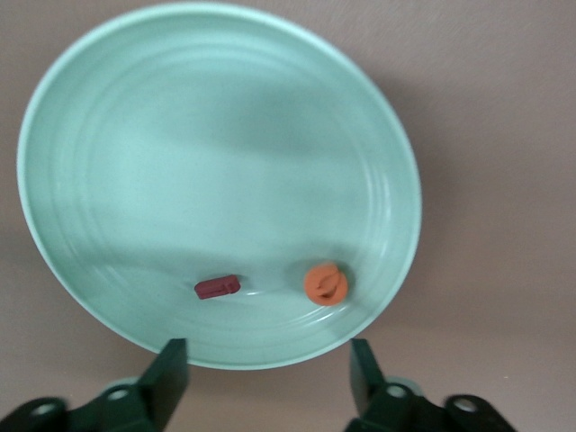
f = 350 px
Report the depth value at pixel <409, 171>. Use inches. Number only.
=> 6.2
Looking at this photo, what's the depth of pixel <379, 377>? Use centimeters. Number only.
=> 12.1
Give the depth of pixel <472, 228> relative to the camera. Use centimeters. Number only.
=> 19.8
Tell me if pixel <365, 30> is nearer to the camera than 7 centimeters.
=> no
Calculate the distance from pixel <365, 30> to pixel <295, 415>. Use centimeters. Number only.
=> 27.2
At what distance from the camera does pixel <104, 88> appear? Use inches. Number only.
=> 6.3
